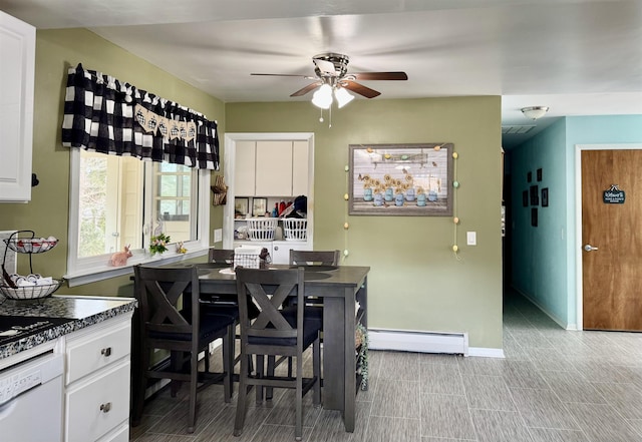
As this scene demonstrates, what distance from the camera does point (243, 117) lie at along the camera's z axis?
474cm

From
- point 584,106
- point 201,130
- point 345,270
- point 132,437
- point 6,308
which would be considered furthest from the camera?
point 584,106

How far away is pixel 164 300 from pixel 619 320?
16.5 ft

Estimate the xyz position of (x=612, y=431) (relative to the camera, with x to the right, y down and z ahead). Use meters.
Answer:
(1.78, 1.28, 2.83)

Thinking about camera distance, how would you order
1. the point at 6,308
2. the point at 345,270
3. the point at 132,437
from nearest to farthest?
the point at 6,308, the point at 132,437, the point at 345,270

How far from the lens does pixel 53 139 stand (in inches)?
99.2

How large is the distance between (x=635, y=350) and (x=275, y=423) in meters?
3.72

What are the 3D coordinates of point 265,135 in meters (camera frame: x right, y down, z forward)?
(-0.56, -0.86, 4.69)

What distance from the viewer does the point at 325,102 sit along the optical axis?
10.3ft

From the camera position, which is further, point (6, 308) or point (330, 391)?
point (330, 391)

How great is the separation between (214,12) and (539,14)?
1.74m

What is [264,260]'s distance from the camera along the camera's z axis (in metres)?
3.32

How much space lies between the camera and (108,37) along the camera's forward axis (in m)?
2.92

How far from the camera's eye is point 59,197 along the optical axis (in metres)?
2.56

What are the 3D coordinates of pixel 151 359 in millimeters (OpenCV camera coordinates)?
(-1254, 1027, 3439)

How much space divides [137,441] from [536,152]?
6.09 m

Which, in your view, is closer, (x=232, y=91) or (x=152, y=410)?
(x=152, y=410)

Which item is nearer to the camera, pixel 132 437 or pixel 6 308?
pixel 6 308

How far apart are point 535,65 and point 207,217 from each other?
120 inches

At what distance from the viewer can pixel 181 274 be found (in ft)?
8.97

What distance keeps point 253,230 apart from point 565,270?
3652mm

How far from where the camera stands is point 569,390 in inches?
137

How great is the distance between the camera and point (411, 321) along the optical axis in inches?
176
